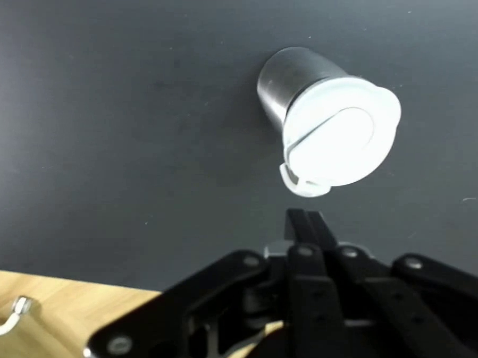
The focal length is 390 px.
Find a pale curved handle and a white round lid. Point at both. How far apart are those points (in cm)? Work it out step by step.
Pale curved handle: pixel (305, 189), depth ≈ 34.8 cm
White round lid: pixel (343, 117), depth ≈ 29.3 cm
Offset across the image ≈ 5.7 cm
Depth offset = 34.8 - 29.3 = 5.5 cm
Straight-line distance = √(offset across the image² + depth offset²) = √(5.7² + 5.5²) = 7.9 cm
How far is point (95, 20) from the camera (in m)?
0.479
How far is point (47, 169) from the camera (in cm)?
56.0
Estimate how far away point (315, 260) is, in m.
0.122
